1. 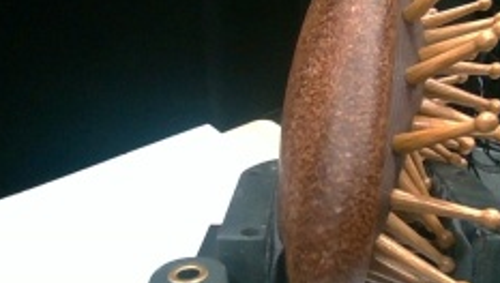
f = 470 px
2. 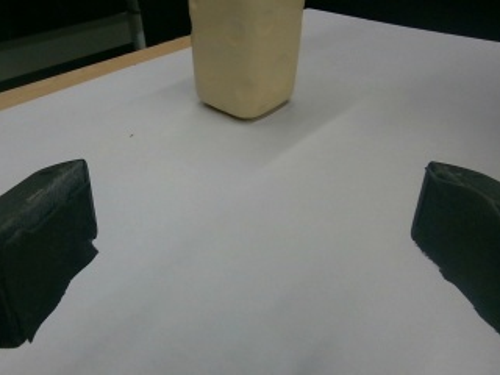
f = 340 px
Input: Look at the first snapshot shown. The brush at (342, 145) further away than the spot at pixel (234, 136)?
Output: Nope
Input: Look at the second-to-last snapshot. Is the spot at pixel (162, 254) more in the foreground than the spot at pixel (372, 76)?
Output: Nope
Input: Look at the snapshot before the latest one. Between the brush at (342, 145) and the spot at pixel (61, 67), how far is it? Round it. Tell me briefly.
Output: roughly 113 cm
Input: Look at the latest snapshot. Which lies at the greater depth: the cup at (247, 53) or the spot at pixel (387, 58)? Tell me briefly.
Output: The spot at pixel (387, 58), it's more distant.
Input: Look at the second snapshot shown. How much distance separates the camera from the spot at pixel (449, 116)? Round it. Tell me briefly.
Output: Maybe 35 cm.
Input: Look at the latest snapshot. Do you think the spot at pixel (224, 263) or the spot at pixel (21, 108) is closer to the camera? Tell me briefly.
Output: That would be the spot at pixel (224, 263).
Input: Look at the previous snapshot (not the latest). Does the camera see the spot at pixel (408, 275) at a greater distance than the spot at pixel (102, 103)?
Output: Nope
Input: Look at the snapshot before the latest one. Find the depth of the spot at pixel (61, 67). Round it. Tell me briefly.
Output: That's 110 cm.
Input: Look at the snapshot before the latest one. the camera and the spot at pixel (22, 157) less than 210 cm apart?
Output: Yep
